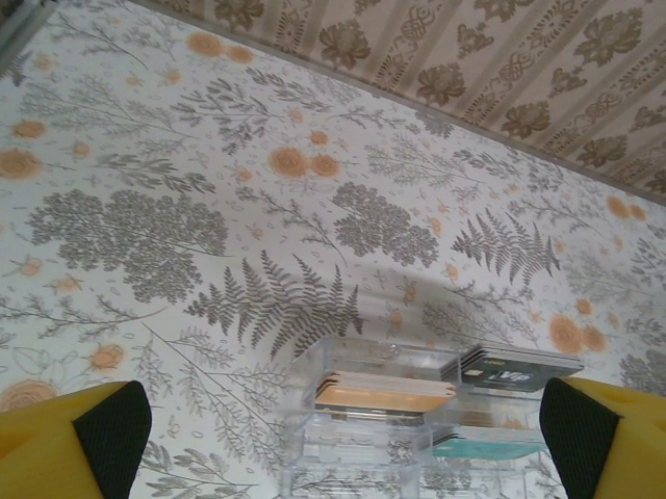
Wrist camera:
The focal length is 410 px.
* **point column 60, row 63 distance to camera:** 39.9 centimetres
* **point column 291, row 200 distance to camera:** 41.7 centimetres
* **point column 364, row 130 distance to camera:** 49.6 centimetres
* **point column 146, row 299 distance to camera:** 32.8 centimetres
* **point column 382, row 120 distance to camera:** 51.4 centimetres
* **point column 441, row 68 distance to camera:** 52.8 centimetres
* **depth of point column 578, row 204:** 57.2 centimetres
